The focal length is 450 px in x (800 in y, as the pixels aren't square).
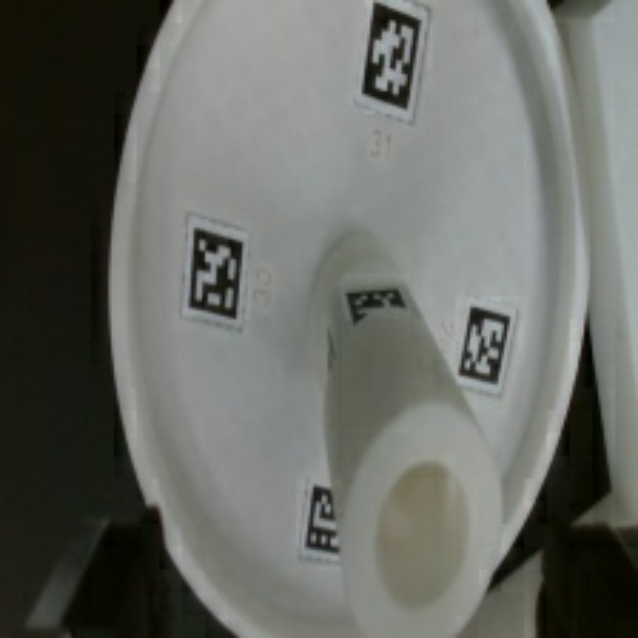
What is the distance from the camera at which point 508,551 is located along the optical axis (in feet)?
0.80

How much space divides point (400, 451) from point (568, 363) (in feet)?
0.45

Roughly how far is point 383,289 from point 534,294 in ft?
0.30

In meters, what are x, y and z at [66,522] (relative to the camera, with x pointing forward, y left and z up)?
(0.209, 0.119, -0.054)

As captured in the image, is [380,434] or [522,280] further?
[522,280]

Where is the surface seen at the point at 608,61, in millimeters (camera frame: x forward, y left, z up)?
(169, -107, 53)

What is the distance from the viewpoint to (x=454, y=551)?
119 millimetres

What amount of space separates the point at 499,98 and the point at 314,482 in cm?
12.8

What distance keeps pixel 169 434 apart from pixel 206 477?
0.068ft

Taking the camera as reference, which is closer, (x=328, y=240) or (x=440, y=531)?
(x=440, y=531)

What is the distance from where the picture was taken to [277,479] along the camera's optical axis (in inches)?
8.46

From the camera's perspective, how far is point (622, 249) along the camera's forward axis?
7.40 inches

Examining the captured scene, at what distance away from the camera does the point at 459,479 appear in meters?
0.11

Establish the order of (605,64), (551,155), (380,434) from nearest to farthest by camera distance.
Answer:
(380,434)
(605,64)
(551,155)

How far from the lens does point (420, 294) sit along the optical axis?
20.6 cm

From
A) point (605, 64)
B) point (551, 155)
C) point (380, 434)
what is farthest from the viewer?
point (551, 155)

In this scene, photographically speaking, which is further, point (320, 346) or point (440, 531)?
point (320, 346)

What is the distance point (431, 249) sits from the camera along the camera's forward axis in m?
0.20

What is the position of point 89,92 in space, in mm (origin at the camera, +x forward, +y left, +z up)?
(175, 90, 48)

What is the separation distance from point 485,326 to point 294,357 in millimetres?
90

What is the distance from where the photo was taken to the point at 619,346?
0.679 feet

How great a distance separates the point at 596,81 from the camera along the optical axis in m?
0.17

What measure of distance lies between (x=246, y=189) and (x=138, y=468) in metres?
0.08
